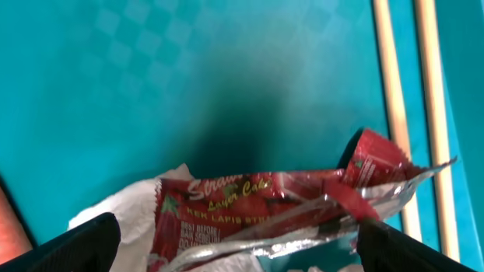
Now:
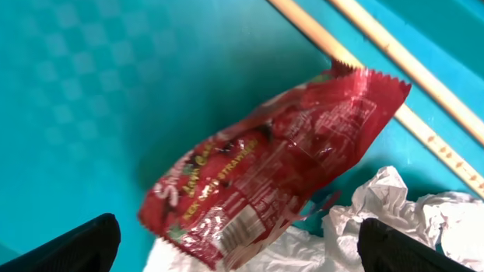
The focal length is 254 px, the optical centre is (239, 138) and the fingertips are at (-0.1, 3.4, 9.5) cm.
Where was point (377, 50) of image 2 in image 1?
[430, 165]
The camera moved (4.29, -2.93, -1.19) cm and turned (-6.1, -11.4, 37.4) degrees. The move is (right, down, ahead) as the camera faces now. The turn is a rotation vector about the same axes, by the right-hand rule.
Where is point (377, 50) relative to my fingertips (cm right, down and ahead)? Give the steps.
Same point in image 1: (430, 165)
Lens distortion: small
Corrected for the turn = (430, 165) rotated by (6.1, 11.4, -37.4) degrees = (488, -24)
Parallax in x = 488 − 377 = 111 px
Pixels from centre = 488 − 239 = 249 px
Depth = (focal length × move right − pixels from centre × move ahead) ÷ parallax = (254 × 4.29 − 249 × (-1.19)) ÷ 111 = (1089.66 − (-296.31)) ÷ 111 = 1385.97 ÷ 111 = 12.5 cm
Right of the camera = (x − centre x) × depth ÷ focal length = (377 − 239) × 12.5 ÷ 254 = 6.8 cm
Down from the camera = (y − centre y) × depth ÷ focal length = (50 − 138) × 12.5 ÷ 254 = -4.3 cm
From the fingertips = (right, down, depth) − fingertips = (6.8, -4.3, 12.5) − (-0.1, 3.4, 9.5) = (6.9, -7.7, 3.0) cm
Between the fingers? no
